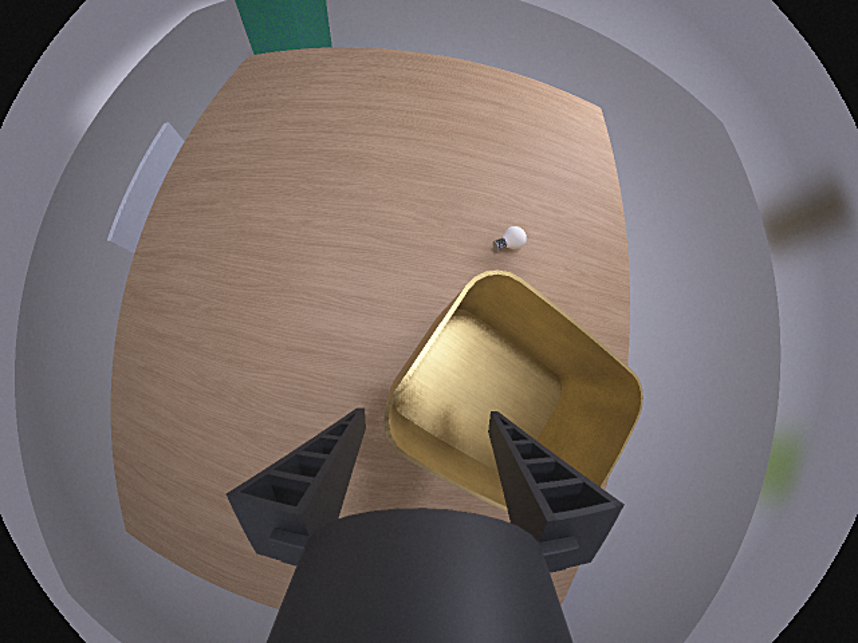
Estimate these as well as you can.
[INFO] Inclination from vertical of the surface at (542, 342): 0 deg
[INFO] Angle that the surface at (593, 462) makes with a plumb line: 0 deg
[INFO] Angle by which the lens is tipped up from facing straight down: 10 deg
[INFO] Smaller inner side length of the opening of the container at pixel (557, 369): 14.8 cm
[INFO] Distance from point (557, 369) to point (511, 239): 17.3 cm
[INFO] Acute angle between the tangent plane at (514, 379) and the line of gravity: 90 deg
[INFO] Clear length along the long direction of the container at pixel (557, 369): 19.4 cm
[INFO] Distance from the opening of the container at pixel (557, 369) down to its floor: 14.6 cm
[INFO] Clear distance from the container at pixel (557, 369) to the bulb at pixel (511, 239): 8.4 cm
